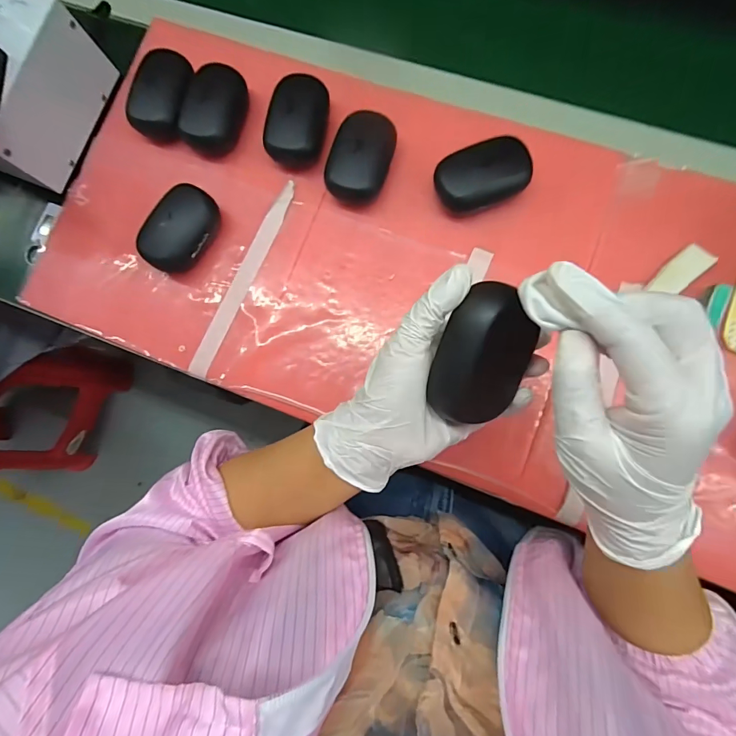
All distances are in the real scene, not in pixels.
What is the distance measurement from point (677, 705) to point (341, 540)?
230mm

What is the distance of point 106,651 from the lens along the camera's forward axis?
161 millimetres

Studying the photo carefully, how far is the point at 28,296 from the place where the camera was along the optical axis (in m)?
0.417

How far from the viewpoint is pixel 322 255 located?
1.273ft

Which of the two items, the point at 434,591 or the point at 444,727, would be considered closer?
the point at 444,727

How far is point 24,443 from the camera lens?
1.256 meters

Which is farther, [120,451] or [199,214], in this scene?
[120,451]

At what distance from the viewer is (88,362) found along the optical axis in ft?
3.507

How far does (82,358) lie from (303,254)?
3.158ft

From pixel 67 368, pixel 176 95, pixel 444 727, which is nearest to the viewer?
pixel 444 727

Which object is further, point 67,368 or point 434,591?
point 67,368

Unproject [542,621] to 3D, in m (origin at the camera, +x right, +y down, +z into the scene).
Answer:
(0.105, 0.152, 0.234)

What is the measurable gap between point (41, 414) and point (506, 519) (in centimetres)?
148.5

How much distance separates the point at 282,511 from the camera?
0.284 metres

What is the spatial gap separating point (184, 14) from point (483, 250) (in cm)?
44.1

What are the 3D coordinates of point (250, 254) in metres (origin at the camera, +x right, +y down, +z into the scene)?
(-0.119, -0.114, 0.393)

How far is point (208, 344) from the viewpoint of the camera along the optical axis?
0.391m

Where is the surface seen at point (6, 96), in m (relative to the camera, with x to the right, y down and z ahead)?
(-0.318, -0.239, 0.343)

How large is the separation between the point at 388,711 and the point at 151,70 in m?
0.551

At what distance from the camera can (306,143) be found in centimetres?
38.2

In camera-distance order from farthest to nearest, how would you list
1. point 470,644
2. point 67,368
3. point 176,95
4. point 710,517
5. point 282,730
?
point 67,368 > point 176,95 > point 710,517 > point 470,644 > point 282,730

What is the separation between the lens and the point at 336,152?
36.4cm

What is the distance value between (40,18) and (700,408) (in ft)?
1.897
